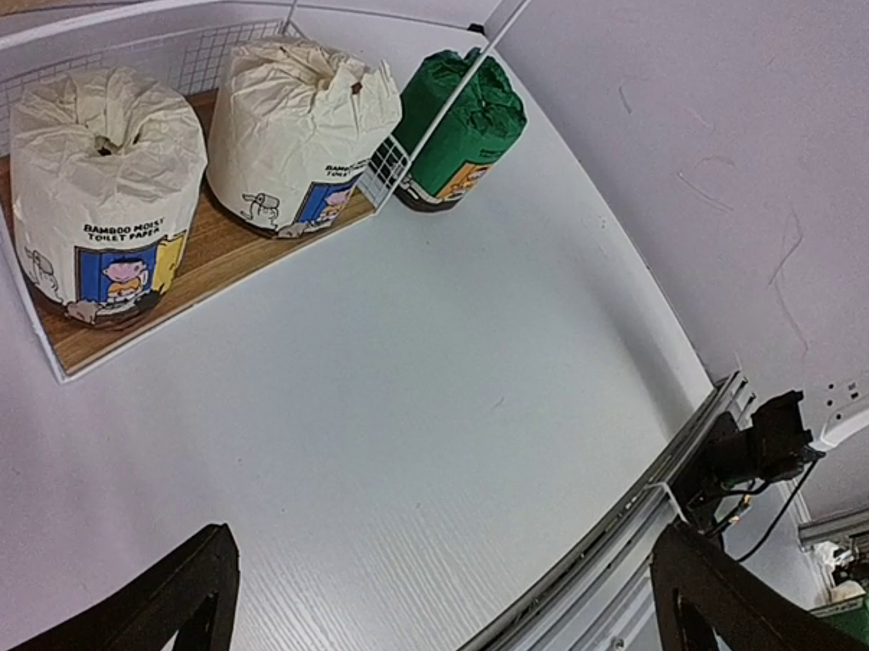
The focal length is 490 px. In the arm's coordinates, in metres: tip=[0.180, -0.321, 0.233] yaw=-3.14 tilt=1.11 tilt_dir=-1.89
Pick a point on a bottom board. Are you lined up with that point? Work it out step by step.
Bottom board: at (225, 251)
Where the gripper would land, going straight down: (242, 564)
Gap right in the picture ≈ -0.055 m
Gap up in the picture ≈ 0.209 m
Picture right, in the arm's axes = (cos(yaw), sin(yaw)) = (cos(-3.14), sin(-3.14)) = (-1.000, -0.002)
Picture up, in the arm's axes = (-sin(yaw), cos(yaw)) = (0.002, -1.000)
Move = gap right × picture right + gap up × picture up = -0.055 × (-1.000, -0.002) + 0.209 × (0.002, -1.000) = (0.055, -0.209) m
Goal = tip + move = (0.180, -0.321) + (0.055, -0.209) = (0.235, -0.530) m
Length of the move = √(0.055² + (-0.209)²) = 0.216 m
Lined up (within 0.02 m)? 0.216 ≥ 0.02, so no
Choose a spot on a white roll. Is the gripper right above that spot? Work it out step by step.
White roll: at (107, 143)
Where the gripper would land, going straight down: (242, 564)
Gap right in the picture ≈ -0.145 m
Gap up in the picture ≈ 0.186 m
Picture right, in the arm's axes = (cos(yaw), sin(yaw)) = (cos(-3.14), sin(-3.14)) = (-1.000, -0.002)
Picture up, in the arm's axes = (-sin(yaw), cos(yaw)) = (0.002, -1.000)
Move = gap right × picture right + gap up × picture up = -0.145 × (-1.000, -0.002) + 0.186 × (0.002, -1.000) = (0.145, -0.186) m
Goal = tip + move = (0.180, -0.321) + (0.145, -0.186) = (0.325, -0.507) m
Length of the move = √(0.145² + (-0.186)²) = 0.236 m
Lined up (within 0.02 m)? 0.236 ≥ 0.02, so no
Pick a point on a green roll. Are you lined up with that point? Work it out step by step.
Green roll: at (484, 120)
Where the gripper would land, going straight down: (242, 564)
Gap right in the picture ≈ 0.108 m
Gap up in the picture ≈ 0.357 m
Picture right, in the arm's axes = (cos(yaw), sin(yaw)) = (cos(-3.14), sin(-3.14)) = (-1.000, -0.002)
Picture up, in the arm's axes = (-sin(yaw), cos(yaw)) = (0.002, -1.000)
Move = gap right × picture right + gap up × picture up = 0.108 × (-1.000, -0.002) + 0.357 × (0.002, -1.000) = (-0.107, -0.357) m
Goal = tip + move = (0.180, -0.321) + (-0.107, -0.357) = (0.073, -0.678) m
Length of the move = √((-0.107)² + (-0.357)²) = 0.373 m
Lined up (within 0.02 m)? 0.373 ≥ 0.02, so no
